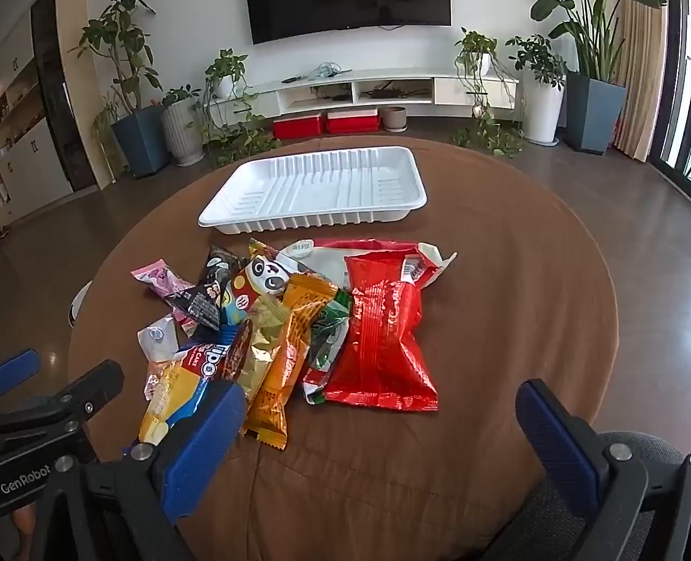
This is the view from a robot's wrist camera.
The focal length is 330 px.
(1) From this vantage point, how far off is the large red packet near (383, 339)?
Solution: about 19.7 centimetres
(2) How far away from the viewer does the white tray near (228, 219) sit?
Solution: about 37.5 centimetres
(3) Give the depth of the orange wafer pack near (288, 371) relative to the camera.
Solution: about 20.1 centimetres
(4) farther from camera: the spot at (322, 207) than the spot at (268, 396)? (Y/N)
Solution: Y
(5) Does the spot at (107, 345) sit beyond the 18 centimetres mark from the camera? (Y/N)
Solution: Y
